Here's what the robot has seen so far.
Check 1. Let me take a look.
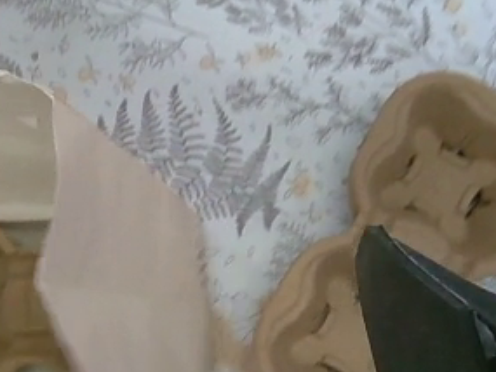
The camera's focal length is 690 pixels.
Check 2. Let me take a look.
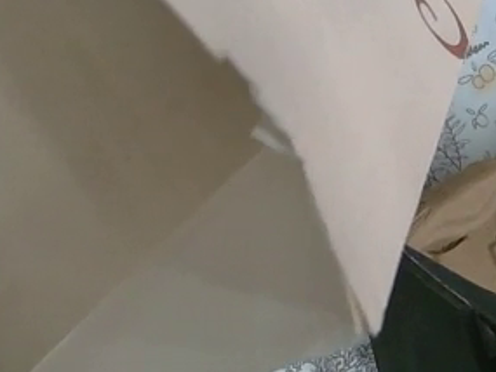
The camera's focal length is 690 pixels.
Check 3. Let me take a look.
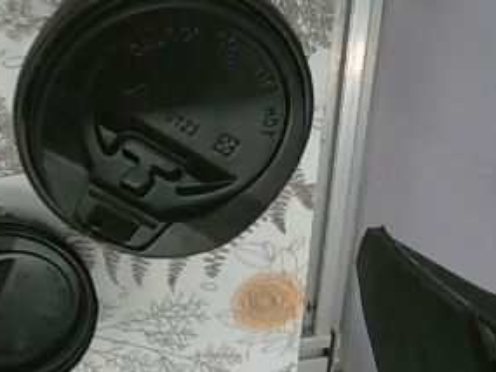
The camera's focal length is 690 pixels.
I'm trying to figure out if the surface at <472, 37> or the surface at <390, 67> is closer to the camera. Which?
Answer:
surface at <472, 37>
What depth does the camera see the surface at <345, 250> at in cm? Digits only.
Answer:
39.4
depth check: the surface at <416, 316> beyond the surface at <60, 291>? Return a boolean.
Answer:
False
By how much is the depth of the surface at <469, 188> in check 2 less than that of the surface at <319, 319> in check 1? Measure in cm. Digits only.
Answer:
12.7
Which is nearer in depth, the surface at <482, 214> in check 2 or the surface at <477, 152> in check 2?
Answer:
surface at <482, 214> in check 2
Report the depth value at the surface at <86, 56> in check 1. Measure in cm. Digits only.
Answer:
48.4
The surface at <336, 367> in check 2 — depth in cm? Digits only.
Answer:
35.4
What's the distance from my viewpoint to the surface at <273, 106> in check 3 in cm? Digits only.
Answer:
19.9
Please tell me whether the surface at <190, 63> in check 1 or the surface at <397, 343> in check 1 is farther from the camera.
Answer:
surface at <190, 63> in check 1
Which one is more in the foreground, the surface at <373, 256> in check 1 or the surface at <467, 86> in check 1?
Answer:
surface at <373, 256> in check 1
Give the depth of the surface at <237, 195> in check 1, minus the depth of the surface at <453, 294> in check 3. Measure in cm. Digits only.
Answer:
35.0
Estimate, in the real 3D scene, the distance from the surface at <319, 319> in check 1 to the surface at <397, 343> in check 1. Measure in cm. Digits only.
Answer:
29.5
